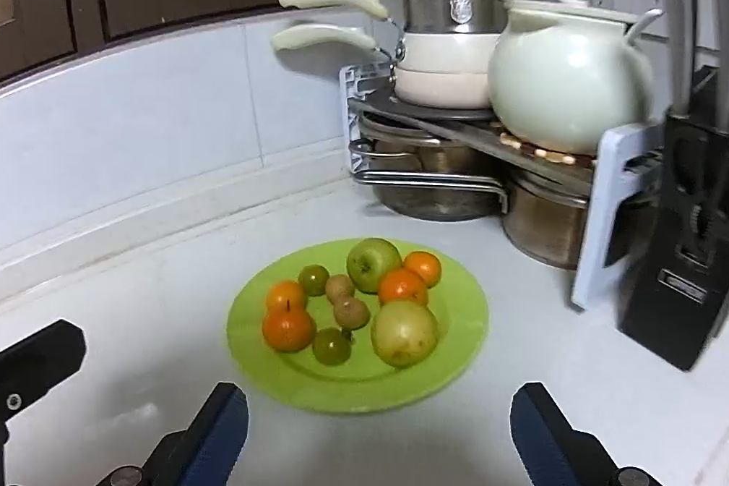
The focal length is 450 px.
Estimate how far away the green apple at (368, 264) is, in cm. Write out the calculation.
True span ≈ 4.7 cm
Edge pixels: (352, 281), (390, 243)
Span in the image = √((390 - 352)² + (281 - 243)²) = 54 px
Depth = focal length × true span / span in the image = 450 × 4.7 / 54 = 39.2 cm
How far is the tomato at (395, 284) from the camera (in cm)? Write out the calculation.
True span ≈ 3.8 cm
Edge pixels: (379, 284), (426, 286)
Span in the image = √((426 - 379)² + (286 - 284)²) = 47 px
Depth = focal length × true span / span in the image = 450 × 3.8 / 47 = 36.4 cm
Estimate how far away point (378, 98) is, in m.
0.528
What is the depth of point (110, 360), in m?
0.345
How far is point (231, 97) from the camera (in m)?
0.514
